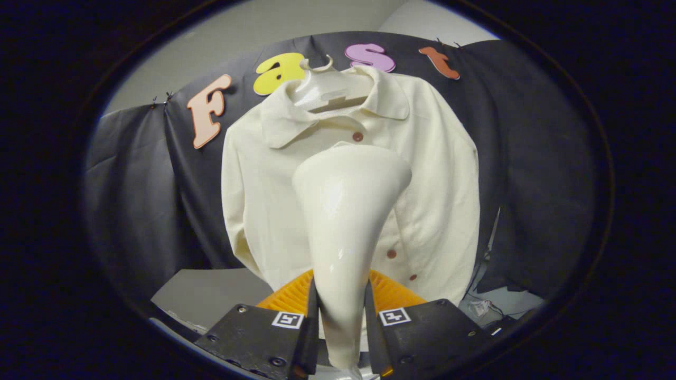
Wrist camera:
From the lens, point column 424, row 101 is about 0.22 meters away.
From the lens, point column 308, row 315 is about 0.07 meters away.
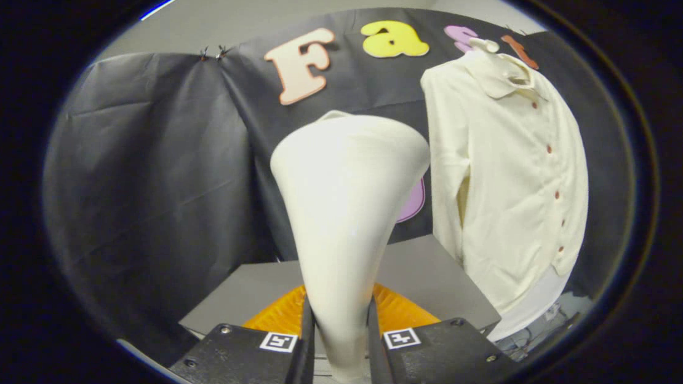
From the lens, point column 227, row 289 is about 0.36 meters away.
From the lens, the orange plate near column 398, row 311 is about 0.09 meters away.
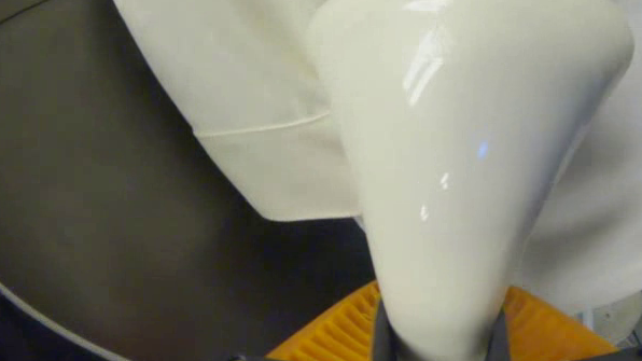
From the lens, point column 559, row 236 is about 0.17 meters away.
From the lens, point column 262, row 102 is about 0.19 meters away.
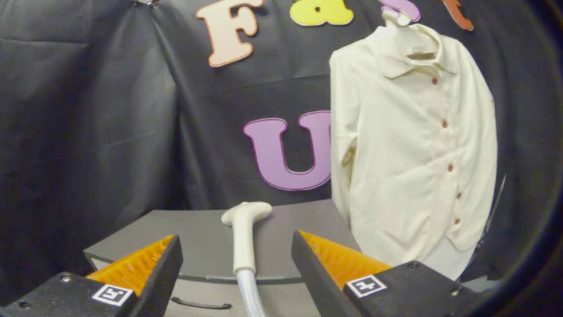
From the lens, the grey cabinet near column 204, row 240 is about 0.41 meters away.
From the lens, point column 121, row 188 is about 0.53 meters away.
